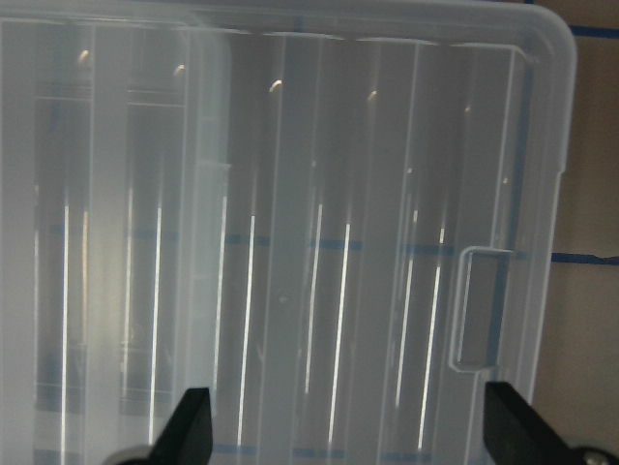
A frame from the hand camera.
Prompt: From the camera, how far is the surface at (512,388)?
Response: 136 millimeters from the camera.

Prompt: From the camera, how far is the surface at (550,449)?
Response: 110 millimeters from the camera.

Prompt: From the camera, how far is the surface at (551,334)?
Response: 504 millimeters from the camera.

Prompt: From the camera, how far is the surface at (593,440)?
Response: 512 millimeters from the camera.

